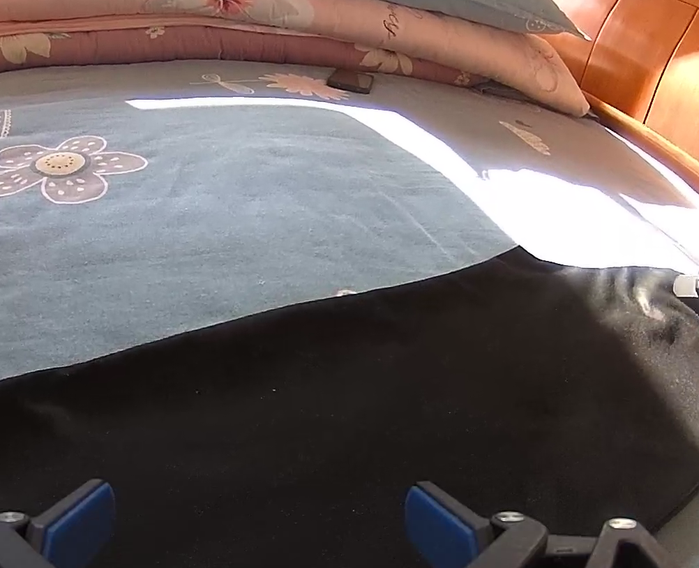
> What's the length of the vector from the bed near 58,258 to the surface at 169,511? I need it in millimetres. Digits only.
229
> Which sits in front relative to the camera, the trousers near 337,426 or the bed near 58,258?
trousers
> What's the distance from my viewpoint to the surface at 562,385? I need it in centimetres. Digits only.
34.7
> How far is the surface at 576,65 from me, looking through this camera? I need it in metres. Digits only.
1.343
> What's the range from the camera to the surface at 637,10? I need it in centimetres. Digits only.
114.3
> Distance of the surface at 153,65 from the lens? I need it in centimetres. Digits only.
83.2
